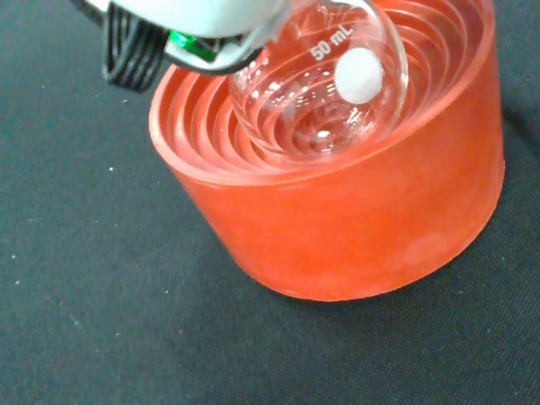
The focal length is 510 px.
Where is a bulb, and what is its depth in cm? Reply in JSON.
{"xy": [323, 92], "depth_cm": 13.0}
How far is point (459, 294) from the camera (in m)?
0.14
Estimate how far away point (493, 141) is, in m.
0.13
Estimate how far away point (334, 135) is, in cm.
13.2
